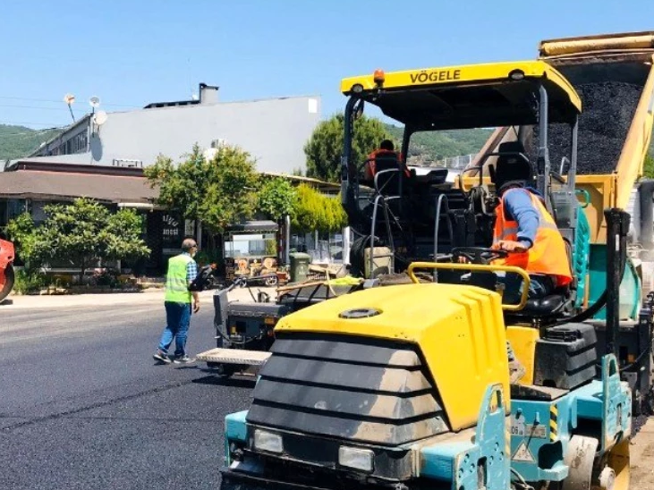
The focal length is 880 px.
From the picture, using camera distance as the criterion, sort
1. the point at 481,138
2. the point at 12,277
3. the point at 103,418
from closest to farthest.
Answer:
the point at 103,418
the point at 481,138
the point at 12,277

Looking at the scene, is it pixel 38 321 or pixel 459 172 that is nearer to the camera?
pixel 459 172

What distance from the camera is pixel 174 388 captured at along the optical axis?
331 inches

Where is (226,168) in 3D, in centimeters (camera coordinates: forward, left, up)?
(2329, 265, 202)

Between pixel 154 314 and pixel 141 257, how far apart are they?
25.0 feet

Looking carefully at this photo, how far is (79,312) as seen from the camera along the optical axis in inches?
658

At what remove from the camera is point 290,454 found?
330cm

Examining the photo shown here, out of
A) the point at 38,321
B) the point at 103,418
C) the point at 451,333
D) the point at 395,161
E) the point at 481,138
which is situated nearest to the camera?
the point at 451,333

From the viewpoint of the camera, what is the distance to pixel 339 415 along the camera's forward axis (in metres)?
3.21

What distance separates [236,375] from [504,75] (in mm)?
4915

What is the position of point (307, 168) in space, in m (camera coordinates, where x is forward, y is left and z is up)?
(36.63, 0.82, 3.16)

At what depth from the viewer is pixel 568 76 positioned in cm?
983

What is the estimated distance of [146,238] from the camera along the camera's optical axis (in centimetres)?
2605

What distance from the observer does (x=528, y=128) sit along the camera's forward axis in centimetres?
603

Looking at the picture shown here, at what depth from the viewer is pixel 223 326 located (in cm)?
863

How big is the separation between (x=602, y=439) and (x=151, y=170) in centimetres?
2051

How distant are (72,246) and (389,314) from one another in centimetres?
1832

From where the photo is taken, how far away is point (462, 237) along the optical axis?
17.7 feet

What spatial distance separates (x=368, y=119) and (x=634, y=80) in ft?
14.9

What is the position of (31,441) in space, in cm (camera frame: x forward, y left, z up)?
(639, 217, -144)

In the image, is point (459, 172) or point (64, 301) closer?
point (459, 172)

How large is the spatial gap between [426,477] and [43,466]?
11.5 ft

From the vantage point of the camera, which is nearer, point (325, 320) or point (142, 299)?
point (325, 320)
